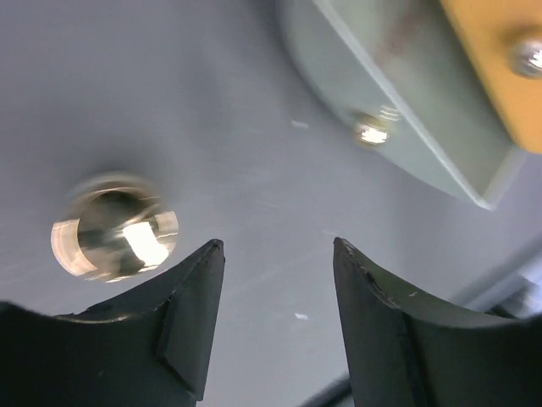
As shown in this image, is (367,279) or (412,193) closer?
(367,279)

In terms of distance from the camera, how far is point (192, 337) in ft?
0.327

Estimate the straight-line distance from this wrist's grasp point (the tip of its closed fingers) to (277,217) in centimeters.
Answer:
13.4

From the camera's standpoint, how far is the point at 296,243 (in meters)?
0.299

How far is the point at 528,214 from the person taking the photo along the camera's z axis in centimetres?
45.8

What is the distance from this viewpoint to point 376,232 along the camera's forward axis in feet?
1.111

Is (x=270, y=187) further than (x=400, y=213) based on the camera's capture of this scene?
No

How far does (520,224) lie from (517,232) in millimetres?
13

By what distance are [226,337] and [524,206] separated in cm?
42.8

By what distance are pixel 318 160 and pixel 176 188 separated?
0.121m

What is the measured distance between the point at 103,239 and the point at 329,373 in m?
0.287

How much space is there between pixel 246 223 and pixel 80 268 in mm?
122

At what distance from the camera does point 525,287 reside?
0.509 m

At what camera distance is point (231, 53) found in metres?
0.229

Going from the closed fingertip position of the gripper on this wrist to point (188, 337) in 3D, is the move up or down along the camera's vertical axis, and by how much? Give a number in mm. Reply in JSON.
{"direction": "down", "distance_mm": 20}

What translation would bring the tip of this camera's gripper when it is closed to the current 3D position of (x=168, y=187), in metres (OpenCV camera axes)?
(-0.077, -0.031, 0.087)

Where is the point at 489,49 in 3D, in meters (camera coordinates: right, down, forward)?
(0.123, -0.088, 0.187)

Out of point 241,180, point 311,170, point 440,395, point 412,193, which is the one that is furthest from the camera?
point 412,193

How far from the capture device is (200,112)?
23.1 centimetres

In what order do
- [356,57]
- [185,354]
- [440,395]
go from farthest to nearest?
1. [356,57]
2. [185,354]
3. [440,395]

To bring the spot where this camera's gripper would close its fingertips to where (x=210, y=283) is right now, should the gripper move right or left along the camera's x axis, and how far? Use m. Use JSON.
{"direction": "left", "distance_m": 0.025}

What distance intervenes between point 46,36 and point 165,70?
65 mm

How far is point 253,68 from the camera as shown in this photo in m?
0.238

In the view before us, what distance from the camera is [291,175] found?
0.277 metres

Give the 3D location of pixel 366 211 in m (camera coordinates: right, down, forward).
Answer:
(0.089, 0.007, 0.325)

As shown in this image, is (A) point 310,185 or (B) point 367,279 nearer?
(B) point 367,279

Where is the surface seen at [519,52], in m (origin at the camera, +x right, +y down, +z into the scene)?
(0.129, -0.080, 0.173)
